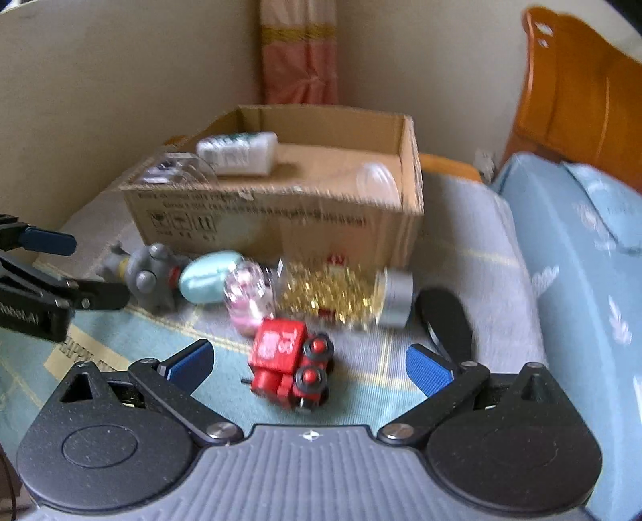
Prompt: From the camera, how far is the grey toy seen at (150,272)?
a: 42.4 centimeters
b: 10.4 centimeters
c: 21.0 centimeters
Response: c

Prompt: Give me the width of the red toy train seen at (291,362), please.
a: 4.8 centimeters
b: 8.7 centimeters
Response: a

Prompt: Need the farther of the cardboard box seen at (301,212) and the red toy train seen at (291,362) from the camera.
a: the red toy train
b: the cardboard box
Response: b

